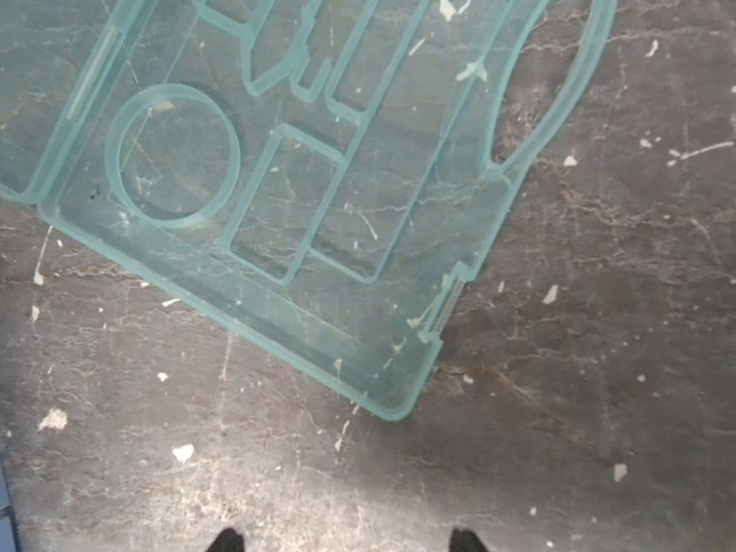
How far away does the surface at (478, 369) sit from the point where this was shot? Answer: Approximately 5.9 in
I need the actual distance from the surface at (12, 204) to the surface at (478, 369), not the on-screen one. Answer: Approximately 7.3 in
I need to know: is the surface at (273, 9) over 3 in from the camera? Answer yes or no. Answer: Yes
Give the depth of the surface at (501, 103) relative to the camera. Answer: Approximately 6.3 in
